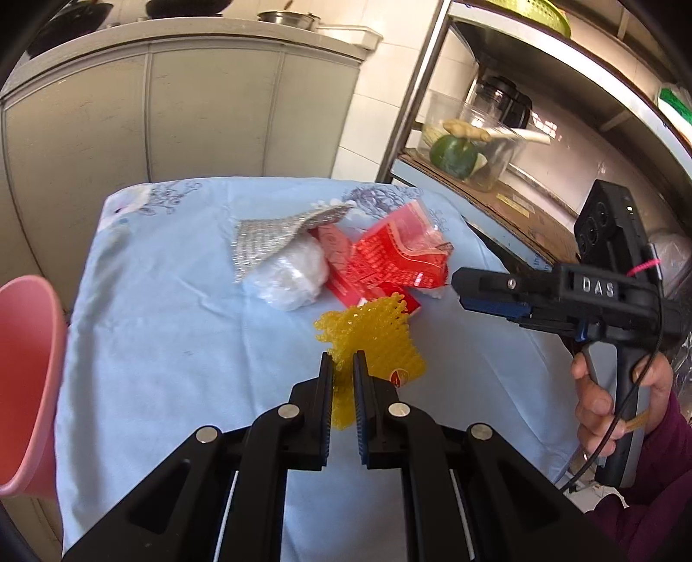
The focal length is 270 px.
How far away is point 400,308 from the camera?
0.508 ft

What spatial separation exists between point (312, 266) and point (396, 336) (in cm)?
7.2

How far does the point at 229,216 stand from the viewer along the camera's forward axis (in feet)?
0.873

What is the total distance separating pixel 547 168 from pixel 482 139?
0.408 m

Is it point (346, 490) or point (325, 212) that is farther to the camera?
point (325, 212)

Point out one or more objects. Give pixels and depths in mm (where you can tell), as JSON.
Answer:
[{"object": "pink bin", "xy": [26, 381]}, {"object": "crumpled clear plastic ball", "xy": [290, 277]}, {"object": "silver mesh cloth", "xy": [268, 240]}, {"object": "green squash", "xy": [454, 156], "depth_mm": 426}, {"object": "yellow foam net", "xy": [381, 335]}, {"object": "red wrapper", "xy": [392, 260], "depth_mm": 223}]

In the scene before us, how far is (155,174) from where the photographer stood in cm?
52.0

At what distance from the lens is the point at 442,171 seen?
1.501ft

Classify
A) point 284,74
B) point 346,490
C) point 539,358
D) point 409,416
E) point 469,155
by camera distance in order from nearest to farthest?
point 409,416
point 346,490
point 539,358
point 469,155
point 284,74

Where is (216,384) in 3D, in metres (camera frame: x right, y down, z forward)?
(-0.081, 0.058, 0.150)

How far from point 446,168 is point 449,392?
425 millimetres

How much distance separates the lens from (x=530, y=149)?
56.9cm

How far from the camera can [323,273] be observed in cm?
18.3

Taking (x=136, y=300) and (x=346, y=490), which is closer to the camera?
(x=346, y=490)

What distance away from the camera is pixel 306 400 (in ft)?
0.281

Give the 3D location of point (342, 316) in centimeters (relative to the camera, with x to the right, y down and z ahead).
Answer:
(-0.1, 1.2, 13.7)

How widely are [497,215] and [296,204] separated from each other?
1.173 ft

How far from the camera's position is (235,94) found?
1.768 ft
